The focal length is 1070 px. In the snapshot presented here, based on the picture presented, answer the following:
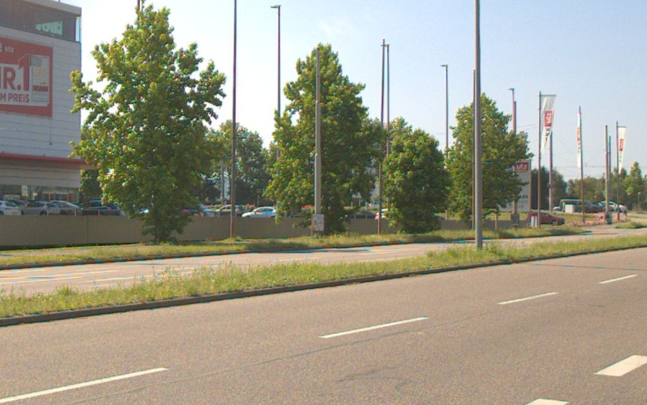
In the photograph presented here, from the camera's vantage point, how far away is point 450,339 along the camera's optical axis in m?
12.8

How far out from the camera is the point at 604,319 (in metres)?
15.8

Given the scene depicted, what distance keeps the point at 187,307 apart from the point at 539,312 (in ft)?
17.3

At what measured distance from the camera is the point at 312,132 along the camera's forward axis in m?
60.1

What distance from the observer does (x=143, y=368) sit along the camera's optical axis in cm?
1005

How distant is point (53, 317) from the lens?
13726mm

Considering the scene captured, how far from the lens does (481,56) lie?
29.7 meters

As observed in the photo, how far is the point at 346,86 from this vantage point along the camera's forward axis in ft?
195

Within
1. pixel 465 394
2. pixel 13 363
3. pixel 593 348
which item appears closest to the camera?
pixel 465 394

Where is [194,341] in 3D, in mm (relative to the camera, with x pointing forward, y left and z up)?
(12119, 1467, -1507)

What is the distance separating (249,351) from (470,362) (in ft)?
7.54

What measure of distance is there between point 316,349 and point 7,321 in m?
4.08

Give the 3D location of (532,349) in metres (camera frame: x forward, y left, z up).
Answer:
(12.07, -2.28, -1.54)

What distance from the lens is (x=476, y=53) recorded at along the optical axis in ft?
97.2

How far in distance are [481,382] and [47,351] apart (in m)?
4.45

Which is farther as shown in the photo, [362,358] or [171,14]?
[171,14]

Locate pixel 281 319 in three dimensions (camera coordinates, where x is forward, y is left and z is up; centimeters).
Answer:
(1463, 58, -152)

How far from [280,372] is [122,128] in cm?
3779

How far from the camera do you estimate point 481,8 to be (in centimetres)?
2989

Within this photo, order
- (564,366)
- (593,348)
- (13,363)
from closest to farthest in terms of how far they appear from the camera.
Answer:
(13,363) → (564,366) → (593,348)

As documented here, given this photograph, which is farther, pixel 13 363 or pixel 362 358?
pixel 362 358

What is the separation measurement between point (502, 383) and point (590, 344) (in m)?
3.14

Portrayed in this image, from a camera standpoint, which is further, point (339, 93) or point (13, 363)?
point (339, 93)
